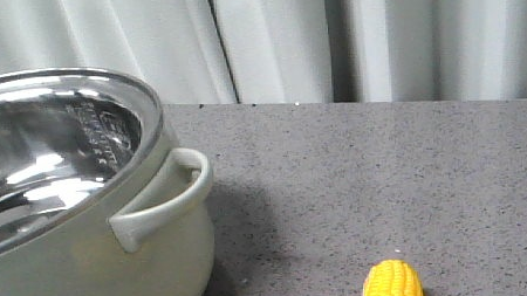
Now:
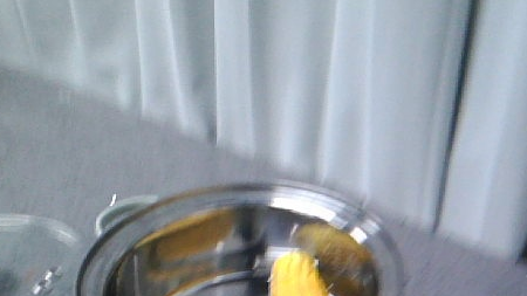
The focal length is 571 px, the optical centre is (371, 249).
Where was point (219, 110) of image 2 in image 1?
out of view
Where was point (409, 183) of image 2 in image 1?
[189, 61]
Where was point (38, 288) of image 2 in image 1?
out of view
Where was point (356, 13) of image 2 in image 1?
out of view
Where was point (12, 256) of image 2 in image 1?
out of view
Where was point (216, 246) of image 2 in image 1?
out of view
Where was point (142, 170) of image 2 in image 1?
out of view
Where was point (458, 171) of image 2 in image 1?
[233, 27]
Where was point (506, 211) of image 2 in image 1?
[298, 53]
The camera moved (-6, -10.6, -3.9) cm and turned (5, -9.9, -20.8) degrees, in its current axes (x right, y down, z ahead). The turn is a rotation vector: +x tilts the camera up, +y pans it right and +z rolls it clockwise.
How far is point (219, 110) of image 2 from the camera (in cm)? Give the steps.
Same point in image 1: out of view, so can't triangulate
Estimated depth ≈ 84.0 cm
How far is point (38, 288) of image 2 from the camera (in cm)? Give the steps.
Same point in image 1: out of view, so can't triangulate
Estimated depth ≈ 58.8 cm
